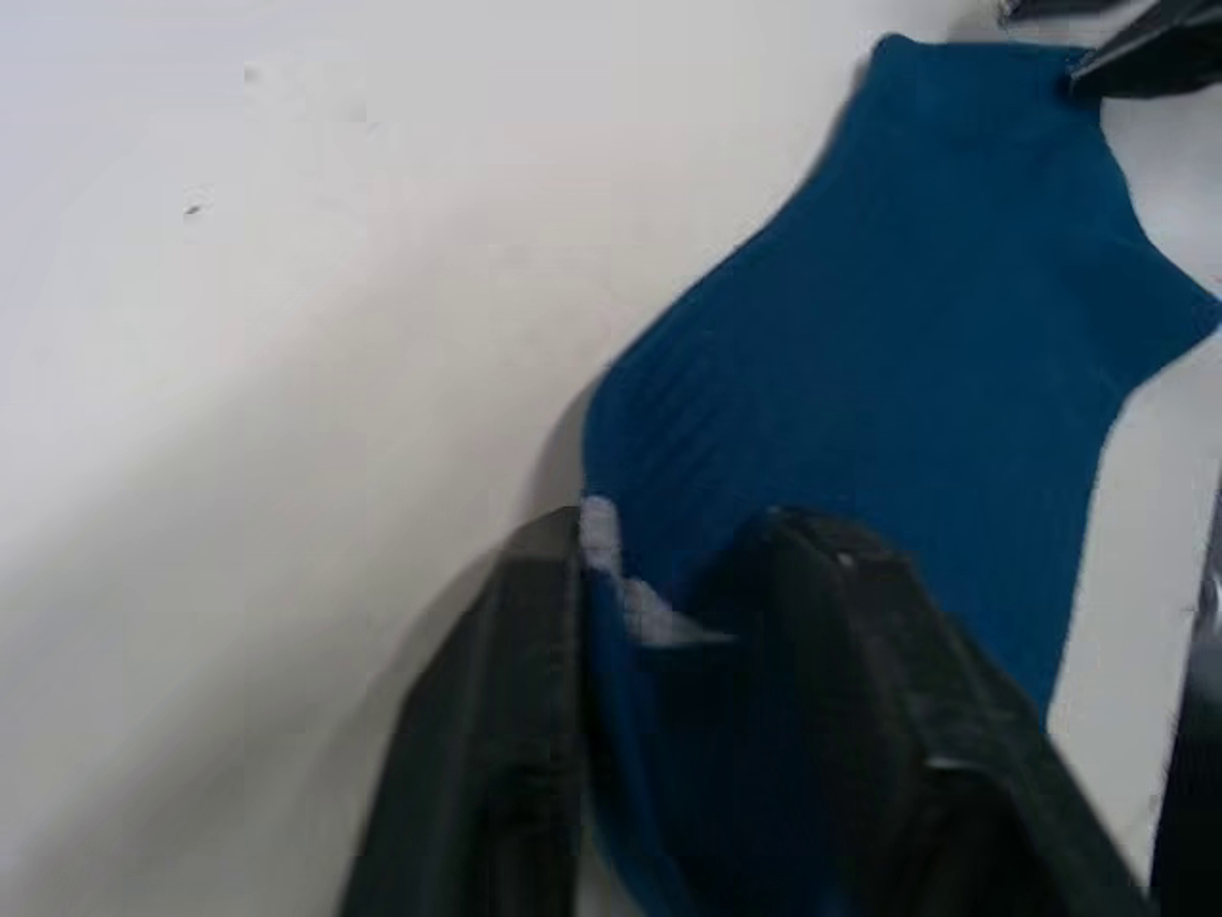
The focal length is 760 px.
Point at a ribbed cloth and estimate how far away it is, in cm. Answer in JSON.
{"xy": [913, 362], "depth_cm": 12.8}
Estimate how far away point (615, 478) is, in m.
0.098
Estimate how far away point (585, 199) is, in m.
0.127
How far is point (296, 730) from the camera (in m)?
0.082
